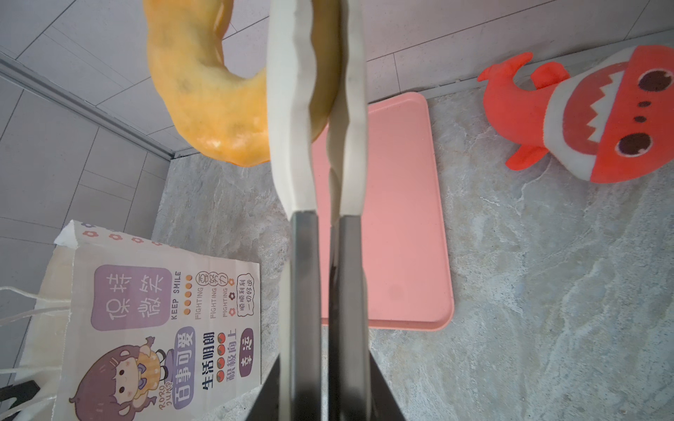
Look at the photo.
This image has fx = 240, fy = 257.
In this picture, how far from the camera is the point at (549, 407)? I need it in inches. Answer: 10.7 in
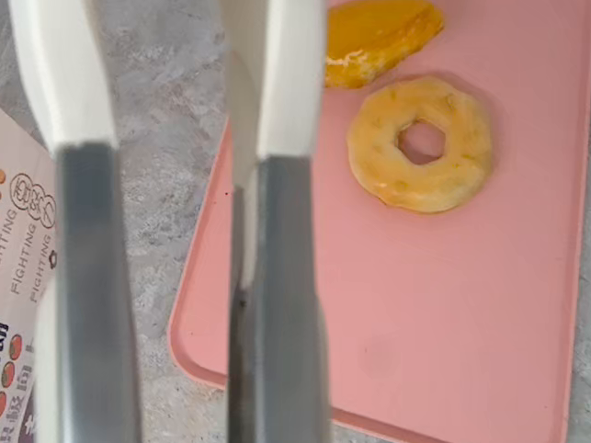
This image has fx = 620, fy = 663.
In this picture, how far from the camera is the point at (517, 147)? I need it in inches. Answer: 19.9 in
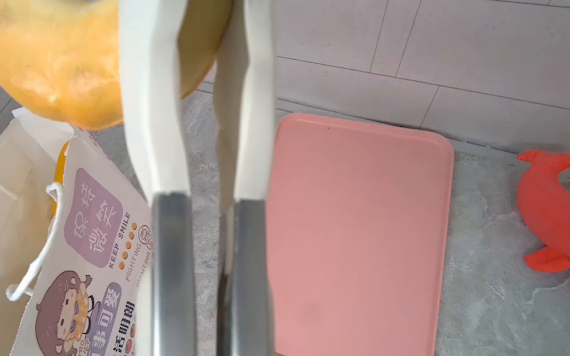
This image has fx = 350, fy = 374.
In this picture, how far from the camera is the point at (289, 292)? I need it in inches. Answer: 19.2 in
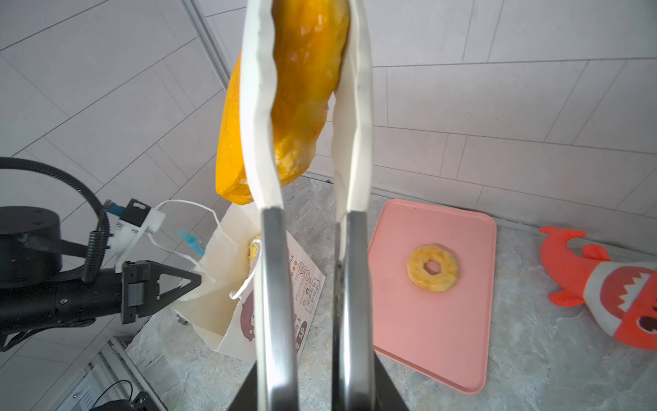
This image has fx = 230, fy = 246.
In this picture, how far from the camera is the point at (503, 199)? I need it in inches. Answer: 21.6 in
